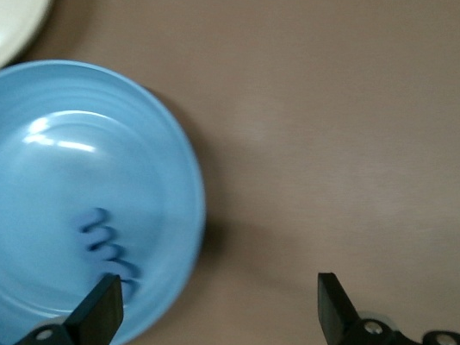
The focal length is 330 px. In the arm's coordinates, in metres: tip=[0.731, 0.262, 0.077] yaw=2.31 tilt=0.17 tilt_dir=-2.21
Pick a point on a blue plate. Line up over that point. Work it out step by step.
Blue plate: at (66, 138)
Going straight down, the gripper lands at: (229, 246)
Offset right in the picture ~ -0.118 m
Offset up in the picture ~ 0.079 m
Picture right, in the arm's axes = (cos(yaw), sin(yaw)) = (cos(2.31), sin(2.31)) = (-0.674, 0.739)
Picture up, in the arm's axes = (-sin(yaw), cos(yaw)) = (-0.739, -0.674)
Move = offset right * picture right + offset up * picture up = -0.118 * (-0.674, 0.739) + 0.079 * (-0.739, -0.674) = (0.021, -0.140) m
New position = tip + move = (0.731, 0.262) + (0.021, -0.140) = (0.752, 0.122) m
Distance to move = sqrt(0.021**2 + (-0.140)**2) = 0.142 m
Already lined up (within 0.02 m)? 0.142 >= 0.02, so no
